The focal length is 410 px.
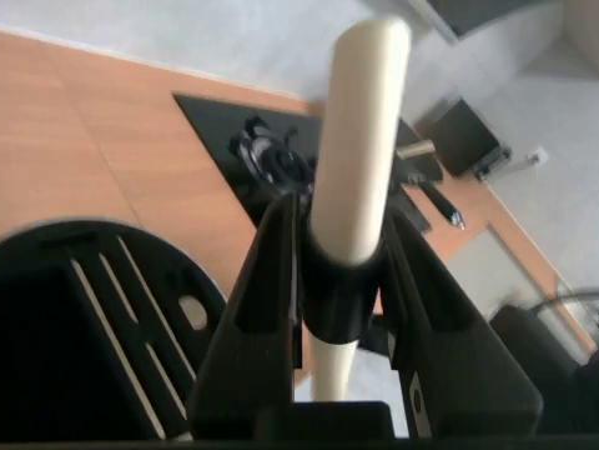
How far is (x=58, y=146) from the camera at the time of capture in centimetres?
47.6

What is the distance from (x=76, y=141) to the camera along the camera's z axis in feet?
1.641

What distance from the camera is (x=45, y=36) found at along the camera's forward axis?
58.0 cm

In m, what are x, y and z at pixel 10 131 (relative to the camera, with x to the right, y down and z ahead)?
(-0.315, -0.101, 0.442)

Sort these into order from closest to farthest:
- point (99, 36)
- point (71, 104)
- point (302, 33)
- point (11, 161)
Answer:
point (11, 161)
point (71, 104)
point (99, 36)
point (302, 33)

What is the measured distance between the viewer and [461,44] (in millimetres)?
1306

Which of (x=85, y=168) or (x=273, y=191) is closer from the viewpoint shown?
(x=85, y=168)

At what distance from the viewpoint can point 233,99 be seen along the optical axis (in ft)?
2.822

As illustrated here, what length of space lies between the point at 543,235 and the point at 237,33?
63.77 inches

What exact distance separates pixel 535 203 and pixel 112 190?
1.929m

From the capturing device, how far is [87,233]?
0.651ft

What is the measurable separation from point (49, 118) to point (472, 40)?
1.296 m

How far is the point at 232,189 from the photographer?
67.0 cm

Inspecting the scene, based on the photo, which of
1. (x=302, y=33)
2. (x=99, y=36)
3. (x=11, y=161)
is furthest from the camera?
(x=302, y=33)

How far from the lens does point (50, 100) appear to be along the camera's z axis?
50.9cm

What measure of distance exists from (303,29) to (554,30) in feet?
4.543

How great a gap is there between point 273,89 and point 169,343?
2.946ft

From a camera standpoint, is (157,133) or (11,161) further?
(157,133)

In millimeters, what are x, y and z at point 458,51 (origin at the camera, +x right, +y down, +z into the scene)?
(527, -575, 1340)

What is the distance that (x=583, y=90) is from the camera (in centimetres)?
179.5

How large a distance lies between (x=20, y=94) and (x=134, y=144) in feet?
0.455

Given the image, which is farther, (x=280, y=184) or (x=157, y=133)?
(x=280, y=184)

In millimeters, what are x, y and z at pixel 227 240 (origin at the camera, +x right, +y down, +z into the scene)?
(-104, 23, 586)
